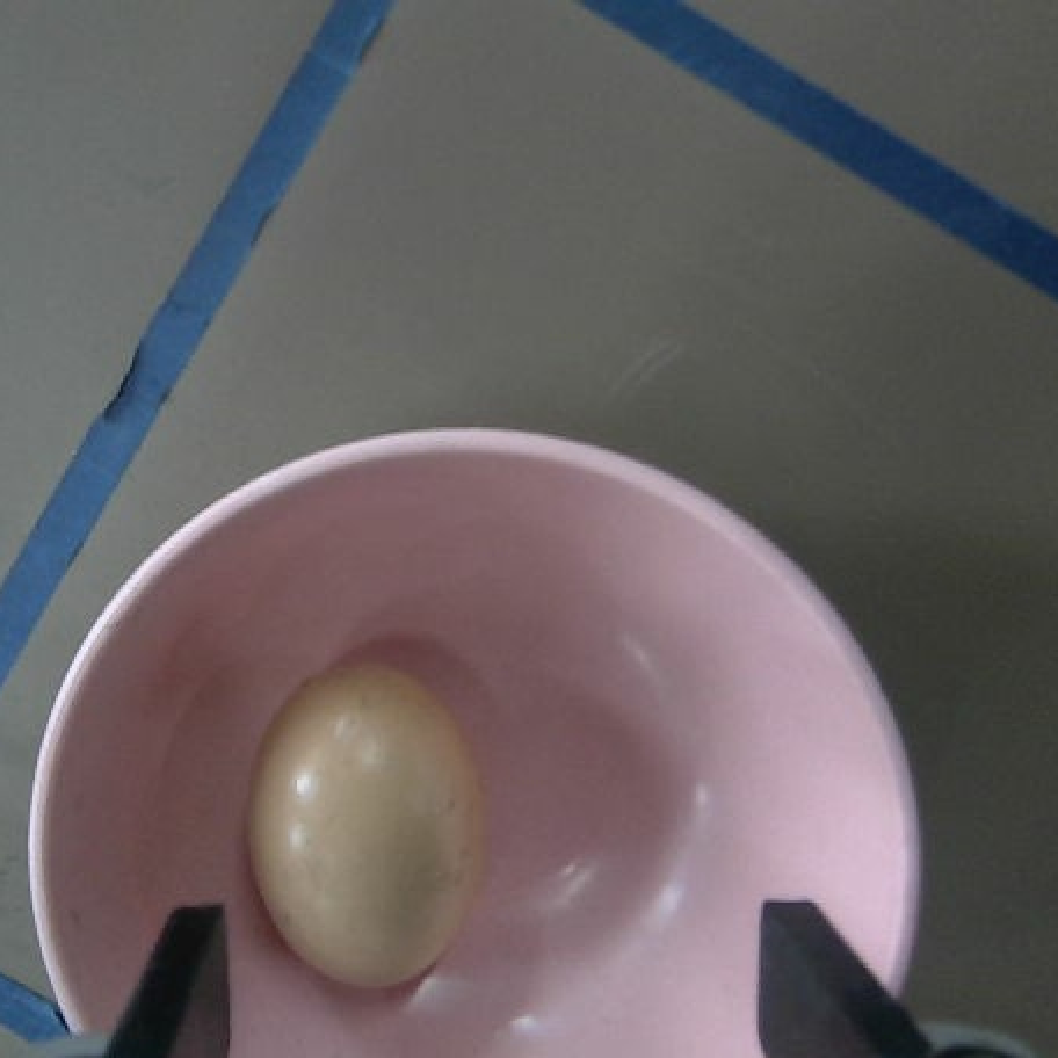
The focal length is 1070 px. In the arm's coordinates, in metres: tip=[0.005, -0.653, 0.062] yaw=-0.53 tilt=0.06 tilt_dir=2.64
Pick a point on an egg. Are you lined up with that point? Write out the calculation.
Egg: pixel (365, 790)
Where the gripper would land: (486, 865)
Gap right in the image ≈ -0.021 m
Gap up in the image ≈ 0.016 m
Image right, in the arm's axes = (cos(yaw), sin(yaw)) = (cos(-0.53), sin(-0.53)) = (0.863, -0.506)
Image up, in the arm's axes = (-sin(yaw), cos(yaw)) = (0.506, 0.863)
Move = gap right · image right + gap up · image up = -0.021 · (0.863, -0.506) + 0.016 · (0.506, 0.863) = (-0.010, 0.024) m
New position = tip + move = (0.005, -0.653) + (-0.010, 0.024) = (-0.005, -0.629) m
Length of the move = √((-0.010)² + 0.024²) = 0.026 m
Lined up (within 0.02 m)? 0.026 ≥ 0.02, so no
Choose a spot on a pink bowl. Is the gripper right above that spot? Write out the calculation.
Pink bowl: pixel (690, 755)
Where the gripper would land: (486, 865)
Gap right in the image ≈ 0.037 m
Gap up in the image ≈ 0.017 m
Image right, in the arm's axes = (cos(yaw), sin(yaw)) = (cos(-0.53), sin(-0.53)) = (0.863, -0.506)
Image up, in the arm's axes = (-sin(yaw), cos(yaw)) = (0.506, 0.863)
Move = gap right · image right + gap up · image up = 0.037 · (0.863, -0.506) + 0.017 · (0.506, 0.863) = (0.041, -0.004) m
New position = tip + move = (0.005, -0.653) + (0.041, -0.004) = (0.046, -0.657) m
Length of the move = √(0.041² + (-0.004)²) = 0.041 m
Lined up (within 0.02 m)? 0.041 ≥ 0.02, so no
